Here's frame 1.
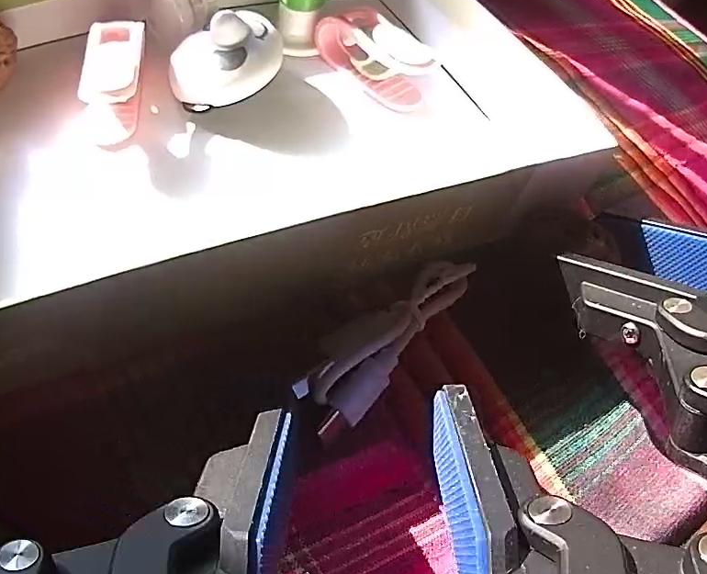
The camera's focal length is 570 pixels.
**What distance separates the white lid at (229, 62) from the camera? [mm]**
166 mm, roughly.

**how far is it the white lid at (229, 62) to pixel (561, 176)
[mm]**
Around 108 mm, point to point.

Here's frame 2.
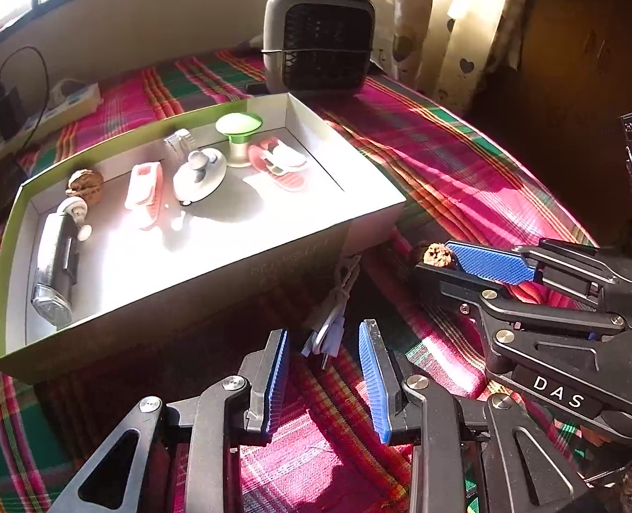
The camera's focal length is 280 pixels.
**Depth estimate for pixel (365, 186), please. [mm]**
Roughly 169 mm from the viewpoint.

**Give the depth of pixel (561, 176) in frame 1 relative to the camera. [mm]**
153 mm, roughly.

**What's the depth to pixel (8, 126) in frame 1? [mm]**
Pixel (8, 126) in frame 1 sits about 158 mm away.

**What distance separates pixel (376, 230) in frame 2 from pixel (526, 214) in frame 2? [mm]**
approx 185 mm

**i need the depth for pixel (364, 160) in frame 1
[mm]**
179 mm.

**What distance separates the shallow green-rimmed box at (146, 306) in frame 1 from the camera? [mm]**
Its depth is about 114 mm.

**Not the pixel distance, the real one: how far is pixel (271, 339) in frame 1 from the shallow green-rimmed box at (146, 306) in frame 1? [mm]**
The distance is about 36 mm.

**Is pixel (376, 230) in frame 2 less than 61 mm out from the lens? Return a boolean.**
false

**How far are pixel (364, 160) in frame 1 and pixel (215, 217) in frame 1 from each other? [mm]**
About 53 mm.

